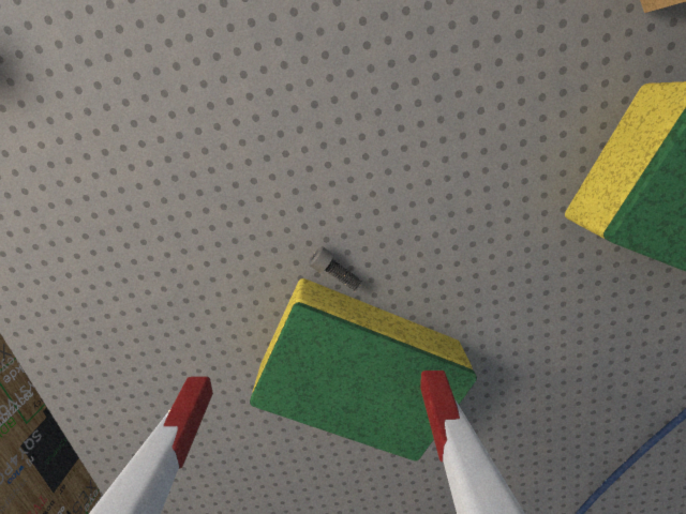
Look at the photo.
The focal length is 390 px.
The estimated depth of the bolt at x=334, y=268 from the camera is 21 centimeters.
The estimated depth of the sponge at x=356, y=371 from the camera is 20 centimeters.
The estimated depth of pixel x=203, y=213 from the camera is 21 centimeters.
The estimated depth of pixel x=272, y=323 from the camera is 23 centimeters.
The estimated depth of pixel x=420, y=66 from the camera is 18 centimeters.
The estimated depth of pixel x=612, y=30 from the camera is 18 centimeters.
